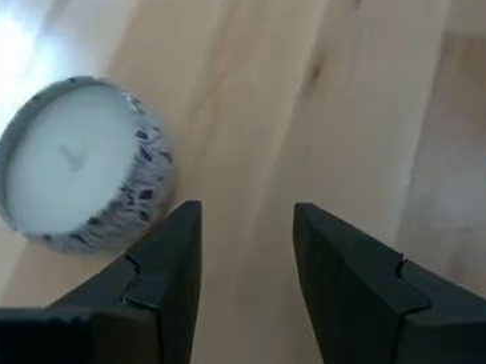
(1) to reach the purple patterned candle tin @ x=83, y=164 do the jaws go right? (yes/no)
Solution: No.
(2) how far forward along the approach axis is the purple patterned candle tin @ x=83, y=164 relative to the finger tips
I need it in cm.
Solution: For the fingertips to be even with the purple patterned candle tin @ x=83, y=164, the arm must advance 3.9 centimetres.
